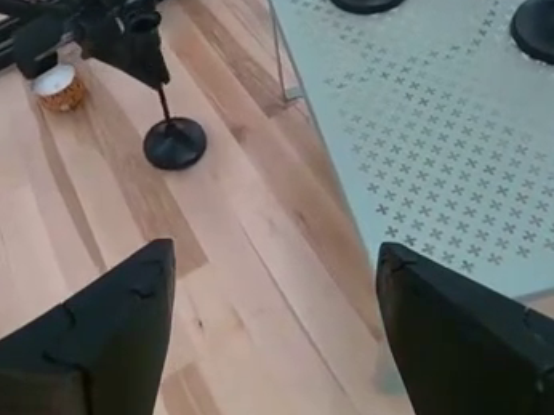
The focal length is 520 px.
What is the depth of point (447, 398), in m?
0.078
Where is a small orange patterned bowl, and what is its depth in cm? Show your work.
Location: (58, 88)
Endpoints: (48, 70), (72, 110)
Size in pixels = √((72 − 48)² + (110 − 70)²) = 47 px
Actual size ≈ 5.6 cm
Depth = focal length × actual size ÷ size in pixels = 520 × 5.6 ÷ 47 = 62.0 cm
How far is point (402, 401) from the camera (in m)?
0.397
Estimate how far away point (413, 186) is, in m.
0.325
